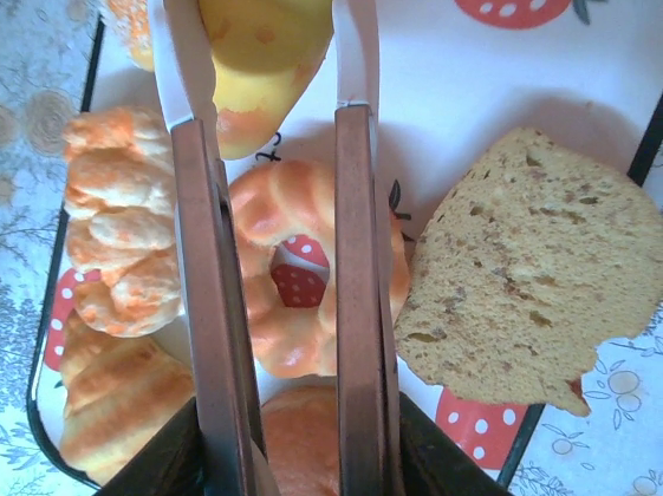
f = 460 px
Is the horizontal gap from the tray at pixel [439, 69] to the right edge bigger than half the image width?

no

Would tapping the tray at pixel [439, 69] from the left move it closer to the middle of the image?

no

